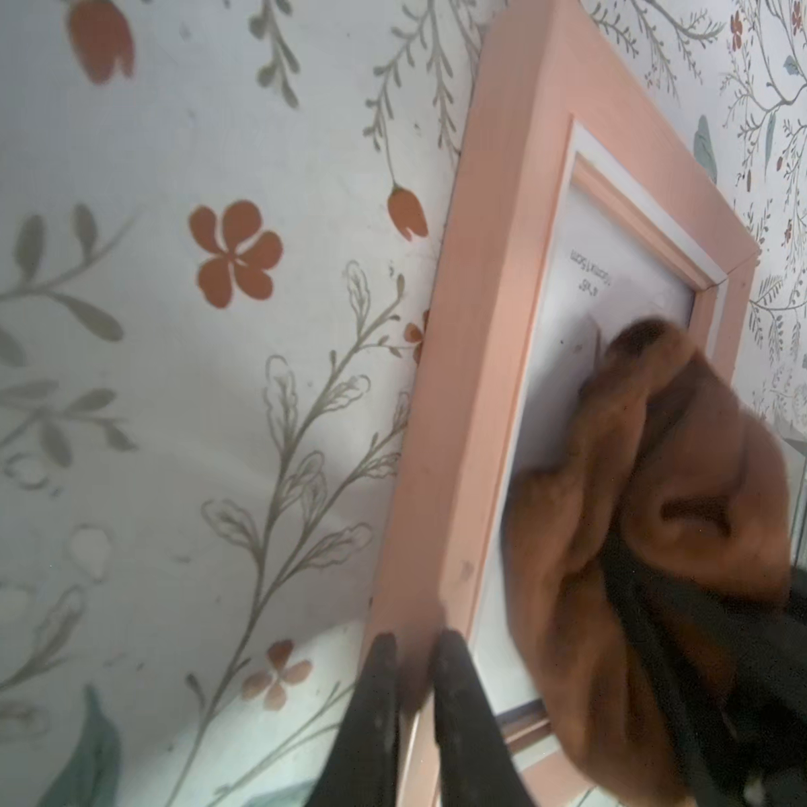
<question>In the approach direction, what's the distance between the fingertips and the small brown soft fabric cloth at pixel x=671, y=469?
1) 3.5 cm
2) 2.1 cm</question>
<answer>1) 3.5 cm</answer>
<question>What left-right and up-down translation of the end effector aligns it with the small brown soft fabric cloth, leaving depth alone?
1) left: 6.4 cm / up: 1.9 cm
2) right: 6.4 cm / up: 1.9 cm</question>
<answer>2) right: 6.4 cm / up: 1.9 cm</answer>
